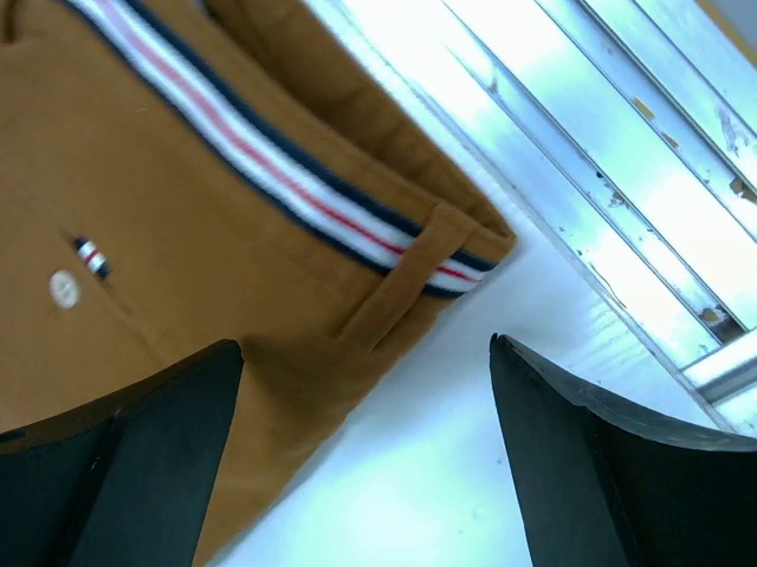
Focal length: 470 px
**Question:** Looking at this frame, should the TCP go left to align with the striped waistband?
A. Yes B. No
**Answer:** A

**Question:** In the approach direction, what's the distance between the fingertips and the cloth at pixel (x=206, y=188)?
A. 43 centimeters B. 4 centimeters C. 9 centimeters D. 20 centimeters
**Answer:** B

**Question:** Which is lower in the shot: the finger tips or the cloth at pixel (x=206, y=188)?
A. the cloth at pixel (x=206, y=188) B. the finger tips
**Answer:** B

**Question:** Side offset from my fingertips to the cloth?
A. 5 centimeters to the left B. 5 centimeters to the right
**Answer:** A

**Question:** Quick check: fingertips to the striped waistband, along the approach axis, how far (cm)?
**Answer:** 3 centimeters

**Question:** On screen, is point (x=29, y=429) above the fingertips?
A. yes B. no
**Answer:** B

